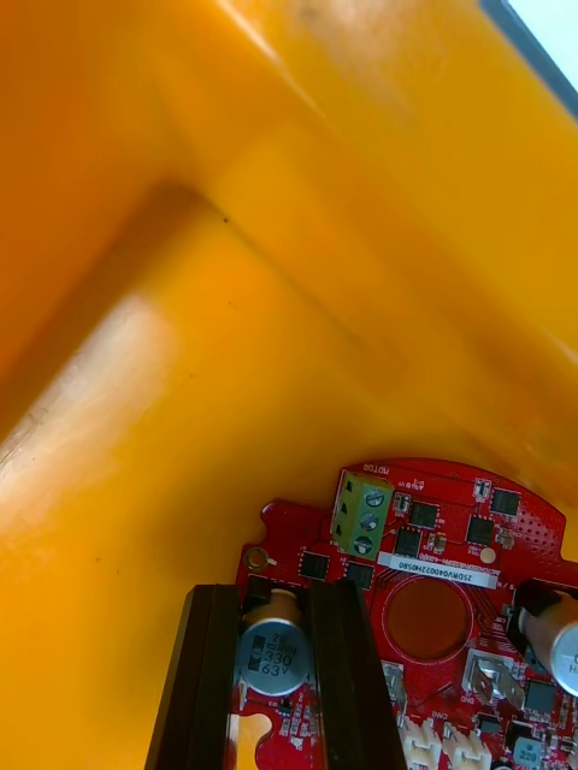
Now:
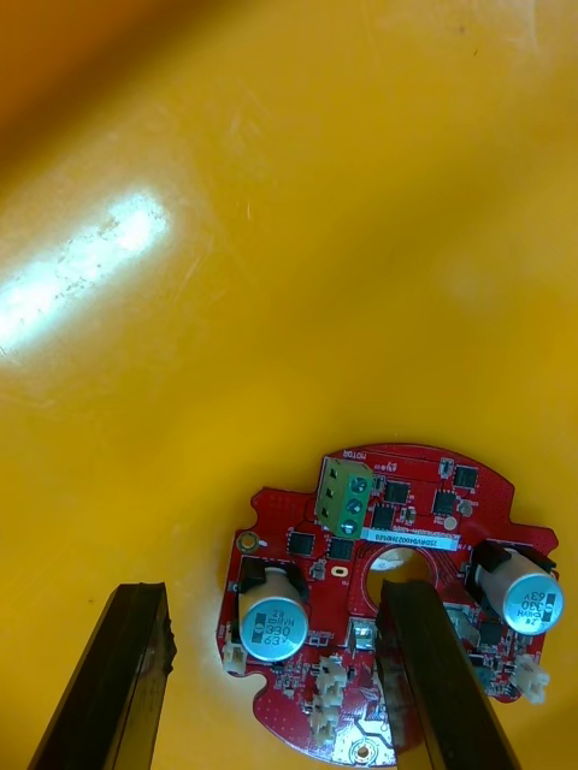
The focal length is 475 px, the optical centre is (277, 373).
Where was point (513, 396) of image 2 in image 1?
out of view
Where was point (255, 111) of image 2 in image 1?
out of view
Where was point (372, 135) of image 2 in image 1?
[49, 662]
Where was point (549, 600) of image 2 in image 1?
out of view
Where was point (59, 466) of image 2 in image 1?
out of view
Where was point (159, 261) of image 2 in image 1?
out of view
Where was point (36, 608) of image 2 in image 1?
out of view
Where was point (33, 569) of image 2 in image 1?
out of view
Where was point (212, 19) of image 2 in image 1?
out of view
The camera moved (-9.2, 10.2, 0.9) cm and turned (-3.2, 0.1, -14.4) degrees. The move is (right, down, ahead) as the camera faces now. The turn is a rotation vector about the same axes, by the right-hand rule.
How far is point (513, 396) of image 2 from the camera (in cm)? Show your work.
Same point in image 1: out of view, so can't triangulate
Estimated depth: about 12.4 cm
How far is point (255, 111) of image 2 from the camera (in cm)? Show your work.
Same point in image 1: out of view, so can't triangulate
Estimated depth: about 10.5 cm
